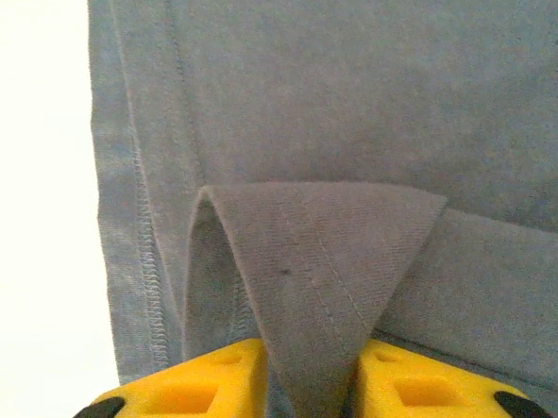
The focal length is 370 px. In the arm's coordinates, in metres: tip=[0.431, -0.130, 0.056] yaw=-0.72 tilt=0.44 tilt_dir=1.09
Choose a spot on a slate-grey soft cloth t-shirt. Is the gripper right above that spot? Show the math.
Slate-grey soft cloth t-shirt: pixel (378, 107)
Spot straight below the gripper: (308, 357)
Error right in the image ≈ 0.020 m
Error up in the image ≈ 0.071 m
Image right, in the arm's axes = (cos(yaw), sin(yaw)) = (cos(-0.72), sin(-0.72)) = (0.752, -0.659)
Image up, in the arm's axes = (-sin(yaw), cos(yaw)) = (0.659, 0.752)
Move = error right × image right + error up × image up = 0.020 × (0.752, -0.659) + 0.071 × (0.659, 0.752) = (0.062, 0.040) m
Goal = tip + move = (0.431, -0.130) + (0.062, 0.040) = (0.493, -0.090) m
Length of the move = √(0.062² + 0.040²) = 0.074 m
Lined up (within 0.02 m)? 0.074 ≥ 0.02, so no
